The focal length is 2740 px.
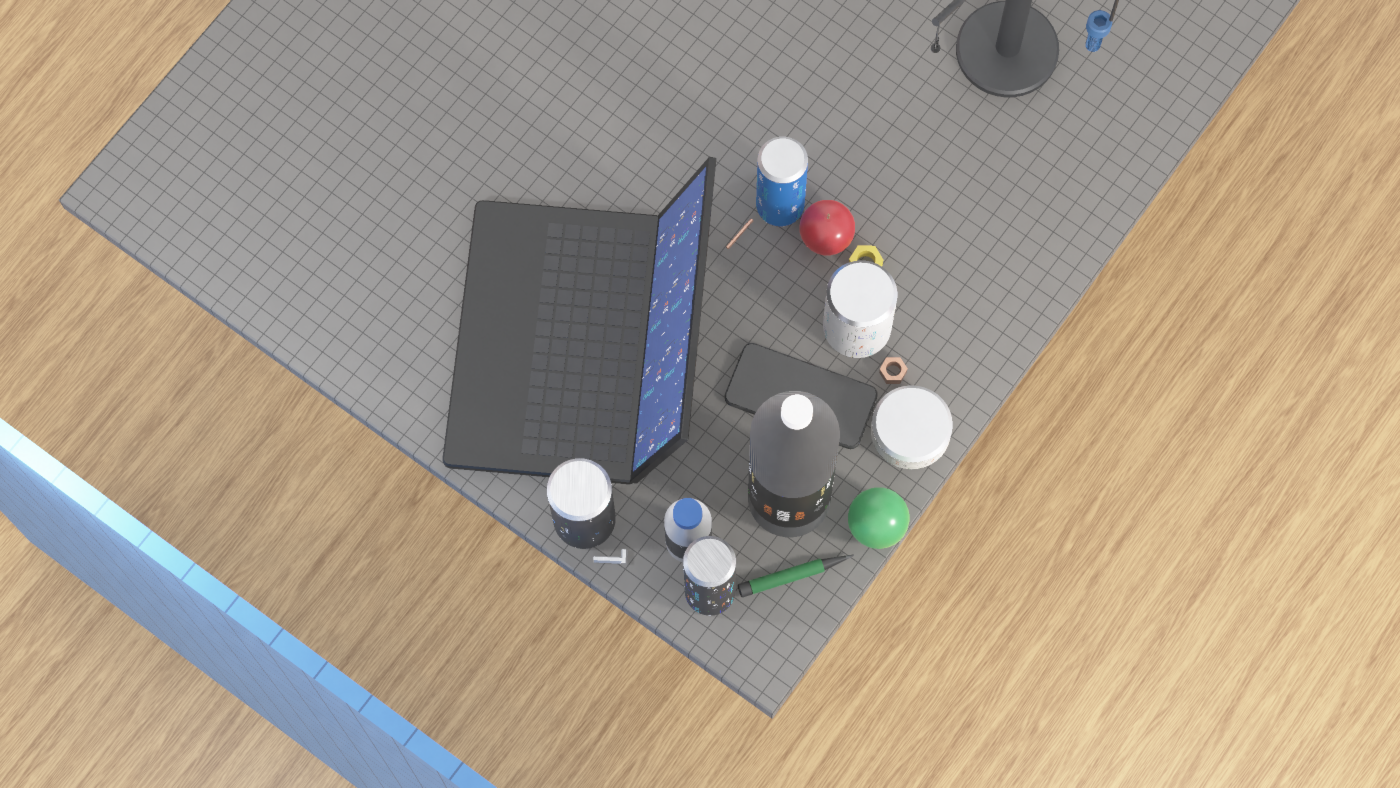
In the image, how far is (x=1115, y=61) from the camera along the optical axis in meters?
3.060

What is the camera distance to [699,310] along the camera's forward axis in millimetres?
2775

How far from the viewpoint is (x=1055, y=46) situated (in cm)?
305.0

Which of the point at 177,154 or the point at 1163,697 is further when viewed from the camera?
the point at 1163,697

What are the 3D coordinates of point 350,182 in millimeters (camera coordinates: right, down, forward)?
(-385, -233, 3021)

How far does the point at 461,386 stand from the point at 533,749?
721 millimetres

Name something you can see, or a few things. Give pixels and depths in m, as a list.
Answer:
- marker [789,575]: 2.867 m
- ball [878,518]: 2.835 m

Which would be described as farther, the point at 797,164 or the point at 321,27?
the point at 321,27

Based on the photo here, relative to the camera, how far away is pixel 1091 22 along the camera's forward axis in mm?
2743

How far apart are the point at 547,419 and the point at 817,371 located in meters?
0.294

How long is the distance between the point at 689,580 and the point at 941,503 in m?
0.889

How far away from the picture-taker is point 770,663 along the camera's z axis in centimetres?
285.4

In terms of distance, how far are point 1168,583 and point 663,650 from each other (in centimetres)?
65.9

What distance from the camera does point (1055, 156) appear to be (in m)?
3.025

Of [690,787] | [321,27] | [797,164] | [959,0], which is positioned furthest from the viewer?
[690,787]

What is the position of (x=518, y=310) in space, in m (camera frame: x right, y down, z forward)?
(-0.196, -0.090, 2.962)

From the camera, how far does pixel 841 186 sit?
3.016 metres

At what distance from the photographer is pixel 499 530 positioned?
11.736 feet
